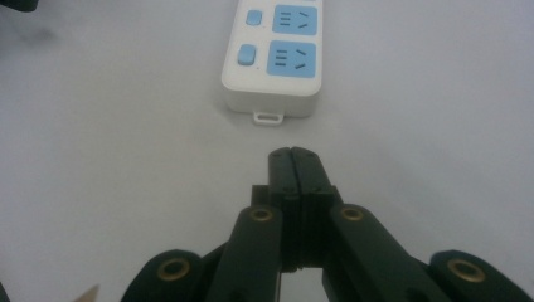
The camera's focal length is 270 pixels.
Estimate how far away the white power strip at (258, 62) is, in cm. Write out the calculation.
Actual size ~ 7.0 cm
Edge pixels: (224, 62), (321, 62)
Apparent size = 321 - 224 = 97 px
Distance = focal length * actual size / apparent size = 270 * 7.0 / 97 = 19.5 cm
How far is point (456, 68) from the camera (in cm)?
23.5
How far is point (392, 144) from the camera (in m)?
0.202
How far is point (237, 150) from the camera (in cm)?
19.9
